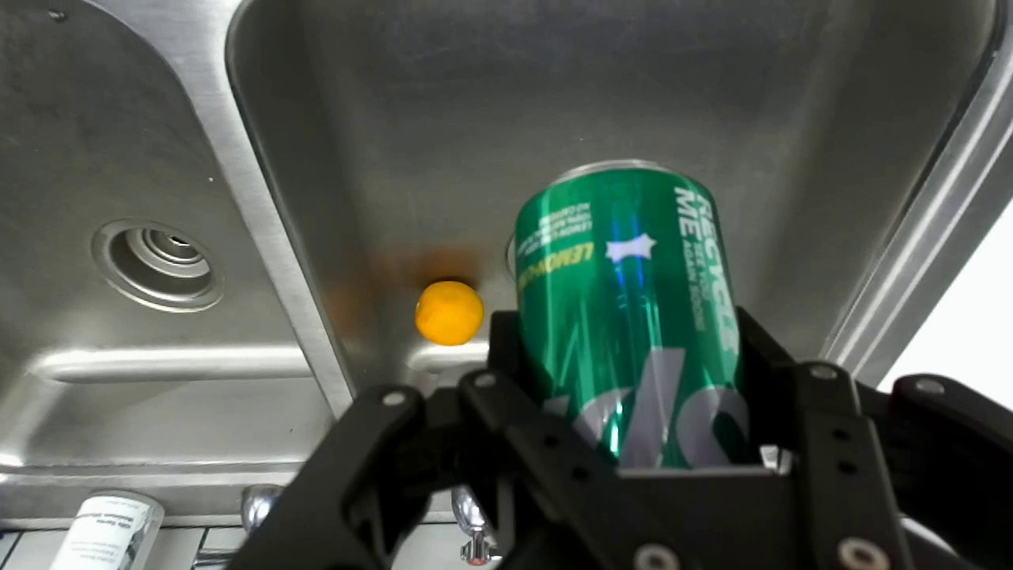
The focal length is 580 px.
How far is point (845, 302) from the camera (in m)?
0.39
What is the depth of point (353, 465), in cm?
9.8
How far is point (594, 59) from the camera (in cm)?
39.3
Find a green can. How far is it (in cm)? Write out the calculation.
Position in the image: (624, 290)
Endpoints: (521, 328), (734, 305)
Apparent span = √((734 − 521)² + (328 − 305)²) = 214 px
Real span ≈ 5.2 cm
Distance = focal length × real span / apparent span = 580 × 5.2 / 214 = 14.1 cm
